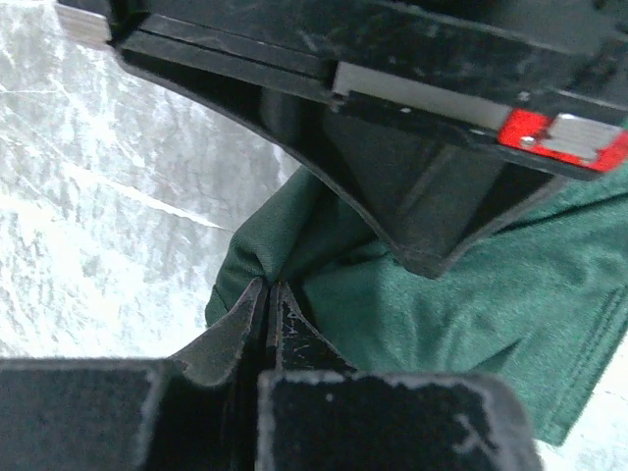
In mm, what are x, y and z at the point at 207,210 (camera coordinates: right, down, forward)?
(-50, -12, 195)

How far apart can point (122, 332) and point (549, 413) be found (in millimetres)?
199

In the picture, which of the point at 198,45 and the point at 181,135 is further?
the point at 181,135

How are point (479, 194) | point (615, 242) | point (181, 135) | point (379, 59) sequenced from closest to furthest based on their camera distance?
1. point (379, 59)
2. point (479, 194)
3. point (615, 242)
4. point (181, 135)

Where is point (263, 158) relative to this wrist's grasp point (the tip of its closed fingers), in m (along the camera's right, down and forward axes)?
(-0.007, -0.052, 0.035)

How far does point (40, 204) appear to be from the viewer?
23.0 centimetres

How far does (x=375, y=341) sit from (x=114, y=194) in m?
0.149

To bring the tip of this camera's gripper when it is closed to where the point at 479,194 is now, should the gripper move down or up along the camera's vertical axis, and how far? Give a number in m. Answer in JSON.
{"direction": "up", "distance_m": 0.029}

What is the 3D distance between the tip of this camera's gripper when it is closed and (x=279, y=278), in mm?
6

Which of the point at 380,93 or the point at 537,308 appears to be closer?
the point at 380,93

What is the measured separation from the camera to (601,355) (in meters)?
0.148

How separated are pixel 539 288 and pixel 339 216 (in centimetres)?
7.4

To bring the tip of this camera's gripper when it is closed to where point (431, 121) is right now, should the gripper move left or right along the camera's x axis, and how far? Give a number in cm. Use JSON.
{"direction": "right", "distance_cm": 3.5}

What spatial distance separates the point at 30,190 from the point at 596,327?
0.906 ft

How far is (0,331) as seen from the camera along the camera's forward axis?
0.254m

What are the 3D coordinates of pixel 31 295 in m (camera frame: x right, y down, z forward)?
(-0.168, 0.036, 0.241)

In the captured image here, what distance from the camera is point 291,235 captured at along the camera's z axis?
0.499 ft

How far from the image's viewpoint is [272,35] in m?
0.065

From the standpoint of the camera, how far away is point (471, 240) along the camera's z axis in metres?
0.126

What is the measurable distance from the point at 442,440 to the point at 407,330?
13.4 cm

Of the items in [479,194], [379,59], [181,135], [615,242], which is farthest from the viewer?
[181,135]

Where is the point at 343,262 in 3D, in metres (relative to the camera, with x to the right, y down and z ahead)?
(0.011, 0.010, 0.165)

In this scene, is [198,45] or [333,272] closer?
[198,45]

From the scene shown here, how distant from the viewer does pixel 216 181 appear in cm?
19.2

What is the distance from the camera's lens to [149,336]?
0.708 feet

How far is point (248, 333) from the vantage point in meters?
0.094

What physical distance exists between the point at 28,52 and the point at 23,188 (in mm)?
75
